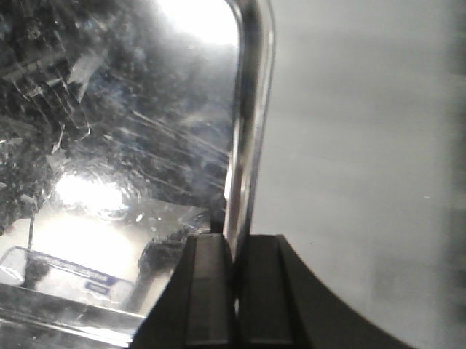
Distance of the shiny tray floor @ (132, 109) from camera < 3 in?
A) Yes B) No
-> B)
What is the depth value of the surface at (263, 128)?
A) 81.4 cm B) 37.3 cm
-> B)
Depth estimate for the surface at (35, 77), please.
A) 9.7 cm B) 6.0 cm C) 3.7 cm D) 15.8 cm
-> D)
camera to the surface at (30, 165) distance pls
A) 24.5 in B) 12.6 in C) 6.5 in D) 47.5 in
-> C)
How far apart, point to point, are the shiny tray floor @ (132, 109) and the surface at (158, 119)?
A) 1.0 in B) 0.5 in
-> B)
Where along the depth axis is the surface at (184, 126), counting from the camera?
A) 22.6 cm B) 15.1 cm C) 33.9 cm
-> B)
